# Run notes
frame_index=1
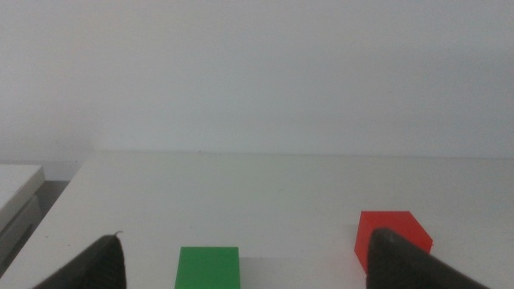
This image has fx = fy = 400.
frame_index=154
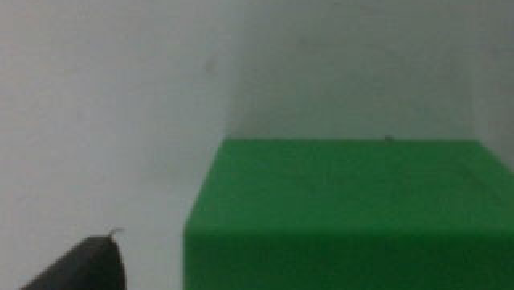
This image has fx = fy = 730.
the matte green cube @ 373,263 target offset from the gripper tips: right 2 millimeters / up 16 millimeters / back 18 millimeters
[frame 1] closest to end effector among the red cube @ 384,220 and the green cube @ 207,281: the green cube
